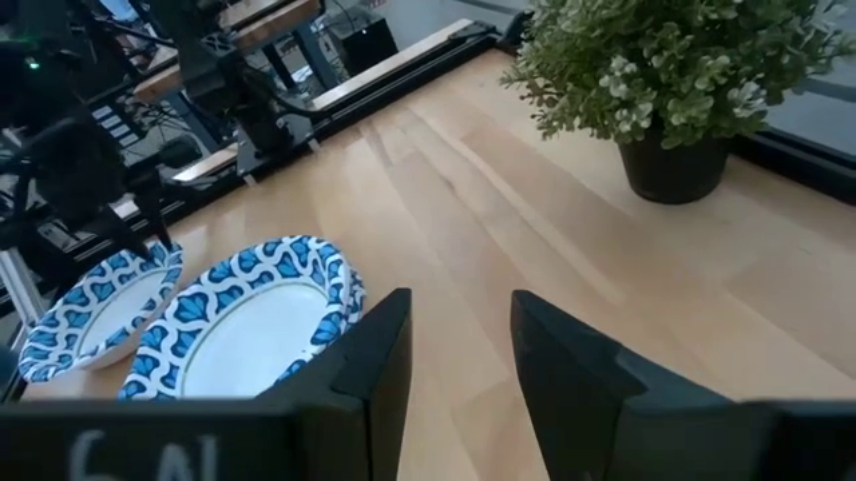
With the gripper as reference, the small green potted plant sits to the right.
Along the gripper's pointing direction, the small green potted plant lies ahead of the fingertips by 5.8 inches.
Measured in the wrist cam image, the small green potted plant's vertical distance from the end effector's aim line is 2.2 inches up.
